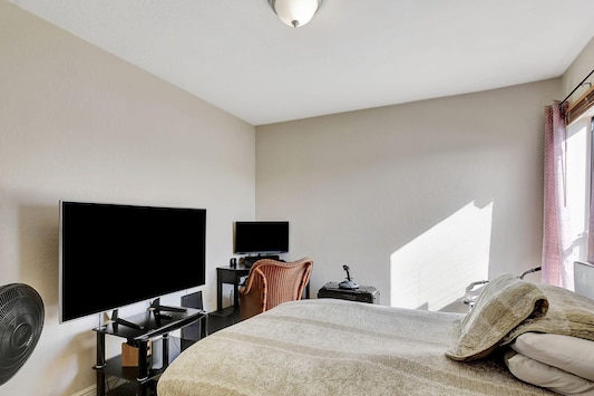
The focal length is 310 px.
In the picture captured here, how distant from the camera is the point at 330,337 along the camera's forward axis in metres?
1.48

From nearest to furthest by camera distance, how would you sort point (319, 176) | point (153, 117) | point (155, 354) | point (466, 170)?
1. point (155, 354)
2. point (153, 117)
3. point (466, 170)
4. point (319, 176)

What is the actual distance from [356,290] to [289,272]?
2.70 ft

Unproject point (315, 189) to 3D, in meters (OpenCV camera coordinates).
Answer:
(0.23, -0.10, 3.99)

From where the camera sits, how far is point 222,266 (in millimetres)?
3609

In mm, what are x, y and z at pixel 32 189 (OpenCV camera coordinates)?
(-1667, -53, 1900)

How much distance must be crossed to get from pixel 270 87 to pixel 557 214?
2.74 m

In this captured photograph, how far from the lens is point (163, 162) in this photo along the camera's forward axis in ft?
9.33

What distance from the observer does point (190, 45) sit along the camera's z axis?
7.68 ft

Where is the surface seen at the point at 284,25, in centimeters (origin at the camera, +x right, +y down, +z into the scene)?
(-9, -115, 213)

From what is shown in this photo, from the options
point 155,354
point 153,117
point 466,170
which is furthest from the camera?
point 466,170

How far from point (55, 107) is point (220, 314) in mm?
2391

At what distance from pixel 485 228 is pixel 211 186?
9.58 ft

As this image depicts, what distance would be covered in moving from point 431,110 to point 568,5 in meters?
1.52

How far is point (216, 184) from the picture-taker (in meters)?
3.57

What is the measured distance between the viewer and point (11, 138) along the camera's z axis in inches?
71.7

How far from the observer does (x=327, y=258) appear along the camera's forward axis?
384 centimetres

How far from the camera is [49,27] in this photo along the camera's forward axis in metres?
2.04

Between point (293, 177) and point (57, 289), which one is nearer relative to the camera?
point (57, 289)

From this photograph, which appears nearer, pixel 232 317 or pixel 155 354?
pixel 155 354

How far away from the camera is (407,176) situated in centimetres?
354

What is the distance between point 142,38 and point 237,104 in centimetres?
139
